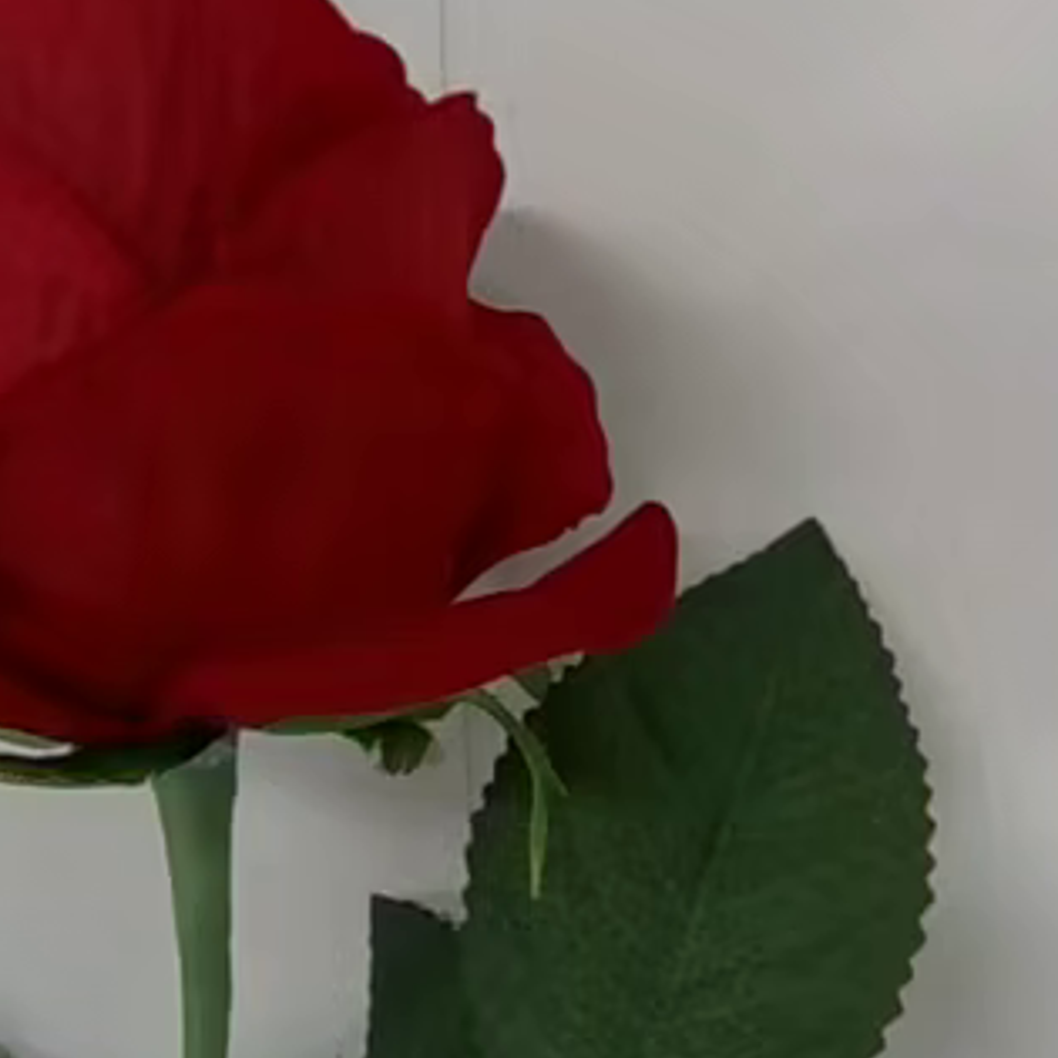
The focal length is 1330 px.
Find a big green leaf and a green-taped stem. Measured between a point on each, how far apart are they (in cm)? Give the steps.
Big green leaf: pixel (737, 881), depth ≈ 12.5 cm
Green-taped stem: pixel (199, 804), depth ≈ 12.4 cm
Difference in the image plane ≈ 5.1 cm
Depth difference = 12.5 − 12.4 = 0.1 cm
Distance = √(difference in the image plane² + depth difference²) = √(5.1² + 0.1²) = 5.1 cm
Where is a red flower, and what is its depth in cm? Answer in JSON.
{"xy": [109, 314], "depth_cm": 9.3}
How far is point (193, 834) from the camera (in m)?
0.125
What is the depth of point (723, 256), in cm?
14.9
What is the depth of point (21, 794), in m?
0.185
